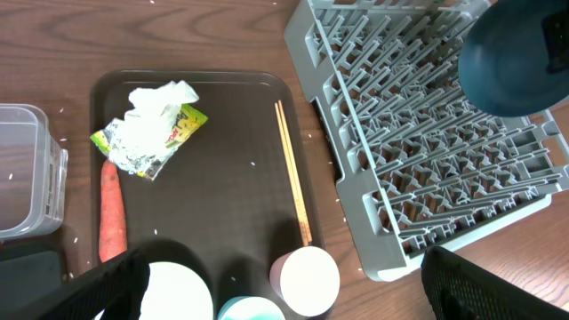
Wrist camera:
For this image, determine the depth of the orange carrot. Give it in centimeters.

approx. 34.7 centimeters

right of the claw: the orange carrot? Yes or no?

no

